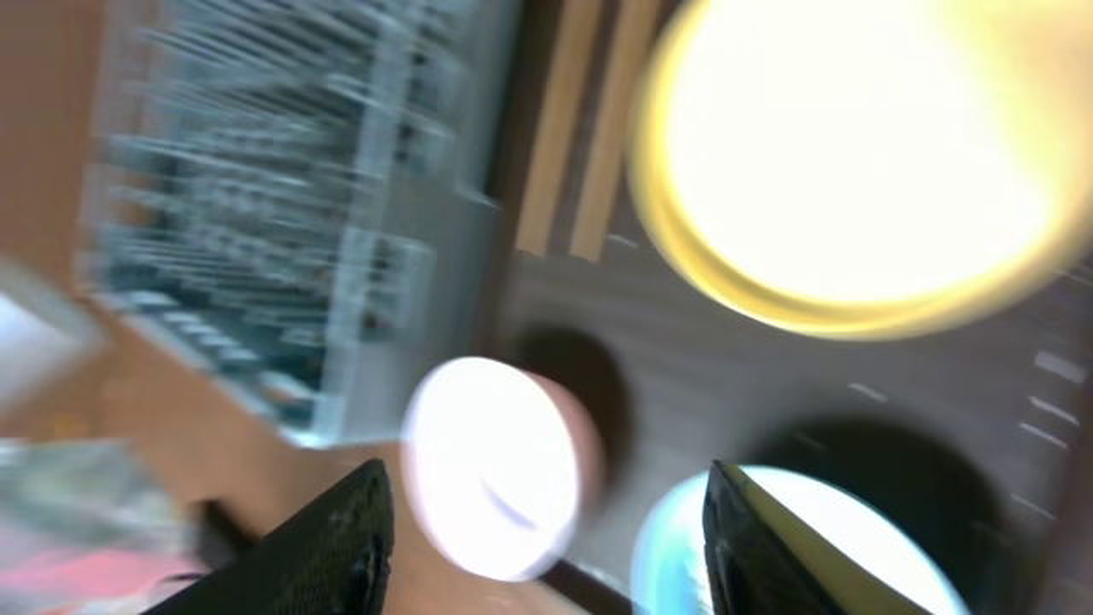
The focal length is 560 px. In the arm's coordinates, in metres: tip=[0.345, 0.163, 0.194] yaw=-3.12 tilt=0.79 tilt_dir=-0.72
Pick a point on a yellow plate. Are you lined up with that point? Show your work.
Yellow plate: at (1037, 91)
Where the gripper would land if it went straight down: (801, 409)
Offset right in the image ~ 0.086 m
Offset up in the image ~ 0.123 m
Image right, in the arm's axes = (cos(yaw), sin(yaw)) = (cos(-3.12), sin(-3.12)) = (-1.000, -0.022)
Image up, in the arm's axes = (-sin(yaw), cos(yaw)) = (0.022, -1.000)
Move = offset right * image right + offset up * image up = 0.086 * (-1.000, -0.022) + 0.123 * (0.022, -1.000) = (-0.083, -0.125) m
Target = tip + move = (0.345, 0.163) + (-0.083, -0.125) = (0.262, 0.038) m
Distance to move = sqrt((-0.083)**2 + (-0.125)**2) = 0.150 m
Lined up (within 0.02 m)? 0.150 >= 0.02, so no
